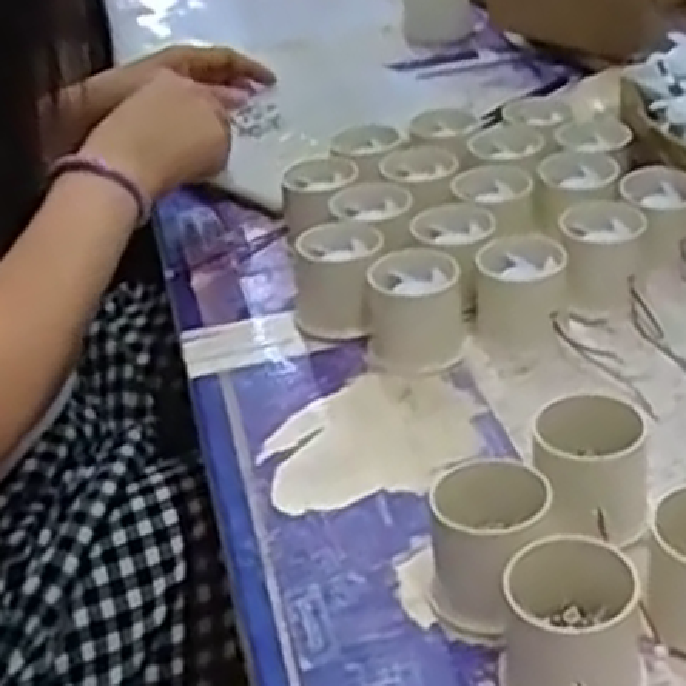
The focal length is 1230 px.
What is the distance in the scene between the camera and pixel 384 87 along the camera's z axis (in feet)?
3.46

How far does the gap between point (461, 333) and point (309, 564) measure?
181mm

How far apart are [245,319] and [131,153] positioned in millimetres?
137

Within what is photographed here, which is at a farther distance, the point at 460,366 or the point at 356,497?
the point at 460,366

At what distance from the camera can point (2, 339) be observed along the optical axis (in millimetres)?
652

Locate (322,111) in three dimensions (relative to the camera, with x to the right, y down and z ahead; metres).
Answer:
(-0.017, -0.195, 1.029)

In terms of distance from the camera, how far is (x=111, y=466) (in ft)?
2.55

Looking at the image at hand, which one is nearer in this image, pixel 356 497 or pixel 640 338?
pixel 356 497

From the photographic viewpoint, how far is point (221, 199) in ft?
2.90

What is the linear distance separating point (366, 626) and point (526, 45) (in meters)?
0.68

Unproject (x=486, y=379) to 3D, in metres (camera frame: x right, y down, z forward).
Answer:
(0.078, 0.020, 0.672)

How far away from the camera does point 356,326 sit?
2.334 ft

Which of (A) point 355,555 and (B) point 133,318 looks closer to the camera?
(A) point 355,555

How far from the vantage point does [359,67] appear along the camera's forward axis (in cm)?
108.9

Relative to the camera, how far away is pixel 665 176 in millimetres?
756

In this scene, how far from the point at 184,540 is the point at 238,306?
143 millimetres

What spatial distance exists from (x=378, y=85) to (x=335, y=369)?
0.43 metres

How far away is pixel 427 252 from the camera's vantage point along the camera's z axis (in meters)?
0.71

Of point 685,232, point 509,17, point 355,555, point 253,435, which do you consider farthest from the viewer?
point 509,17

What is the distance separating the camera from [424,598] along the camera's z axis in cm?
53.9

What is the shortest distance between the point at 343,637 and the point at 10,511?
283 millimetres

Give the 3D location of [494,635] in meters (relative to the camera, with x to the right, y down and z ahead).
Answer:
(0.062, 0.119, 0.509)

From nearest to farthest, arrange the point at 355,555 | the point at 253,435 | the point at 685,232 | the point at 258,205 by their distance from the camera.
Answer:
the point at 355,555 < the point at 253,435 < the point at 685,232 < the point at 258,205
